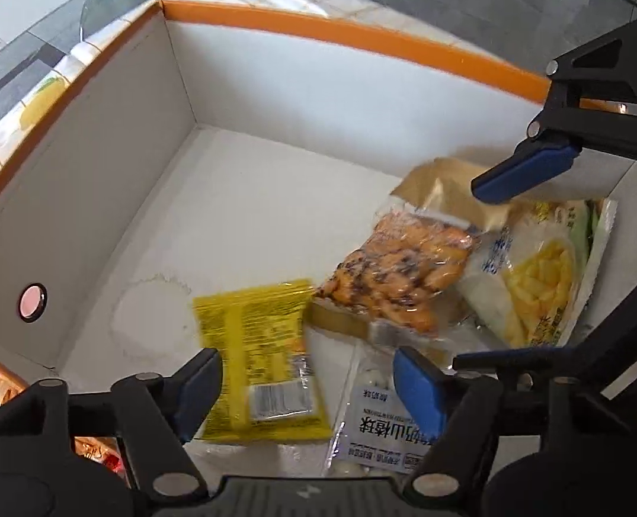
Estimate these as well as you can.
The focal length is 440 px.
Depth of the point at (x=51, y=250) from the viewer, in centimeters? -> 21.0 centimeters, roughly.
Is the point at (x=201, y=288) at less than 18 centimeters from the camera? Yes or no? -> no
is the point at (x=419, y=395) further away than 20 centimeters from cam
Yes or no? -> no
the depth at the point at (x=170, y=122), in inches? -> Approximately 11.2 inches.
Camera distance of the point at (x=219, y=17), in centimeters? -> It's roughly 22.0 centimeters from the lens.
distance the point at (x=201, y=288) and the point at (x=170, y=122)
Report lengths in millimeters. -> 118 millimeters or so.
